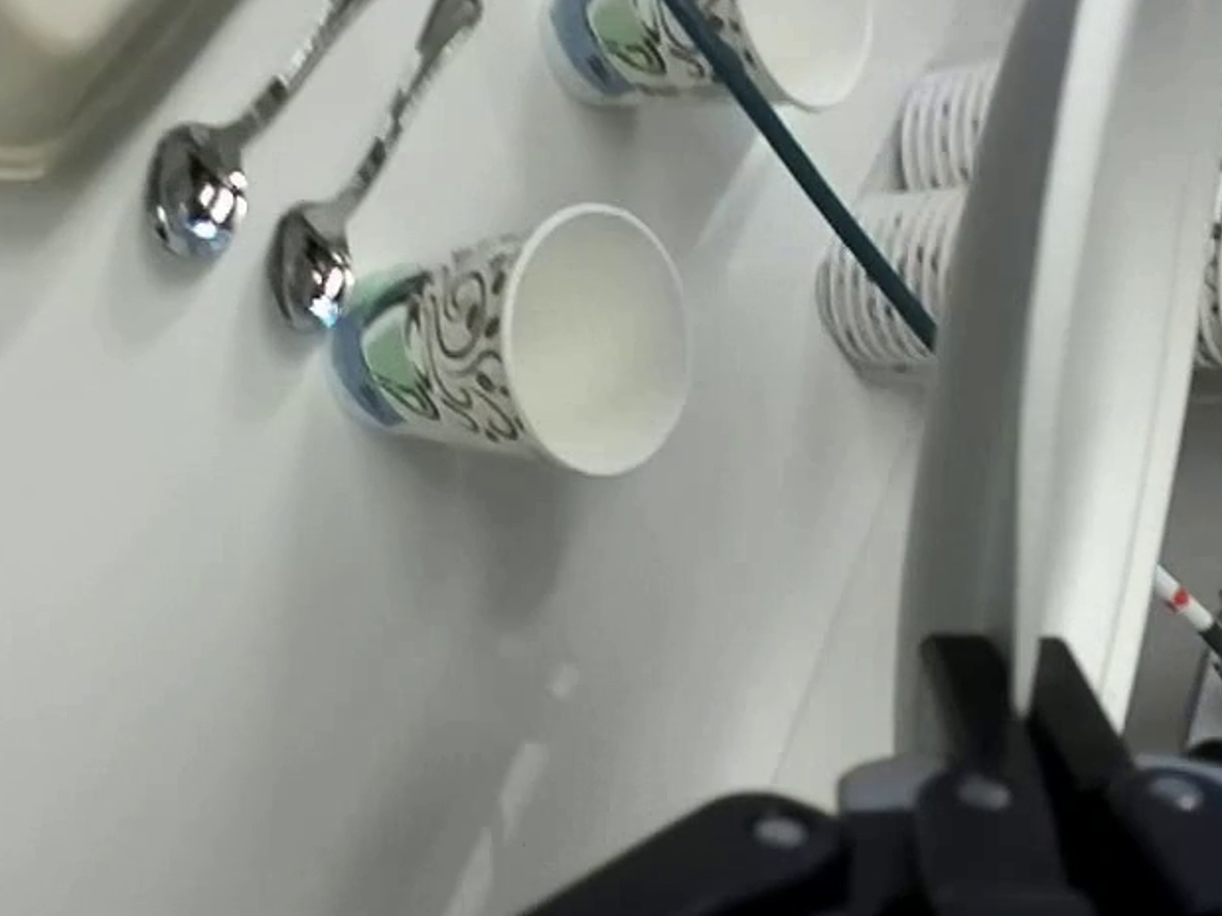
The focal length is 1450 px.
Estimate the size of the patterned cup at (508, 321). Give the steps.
Real size ≈ 11.6 cm
Opposite edges: (358, 291), (685, 357)
Apparent size = √((685 - 358)² + (357 - 291)²) = 334 px
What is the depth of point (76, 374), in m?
0.449
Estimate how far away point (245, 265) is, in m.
0.491
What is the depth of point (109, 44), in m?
0.383
